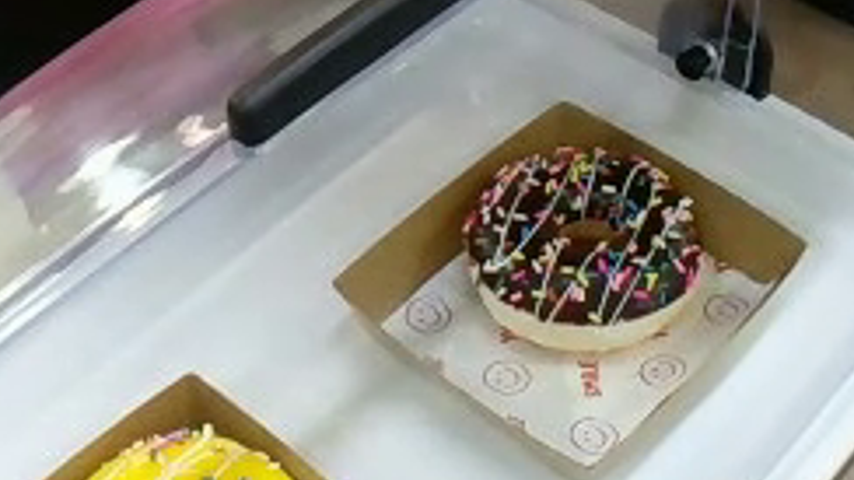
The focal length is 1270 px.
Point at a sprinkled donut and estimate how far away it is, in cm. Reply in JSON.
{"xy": [579, 232], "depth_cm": 48.7}
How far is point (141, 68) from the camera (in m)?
0.337
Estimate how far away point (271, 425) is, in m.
0.483
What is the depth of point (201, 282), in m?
0.524
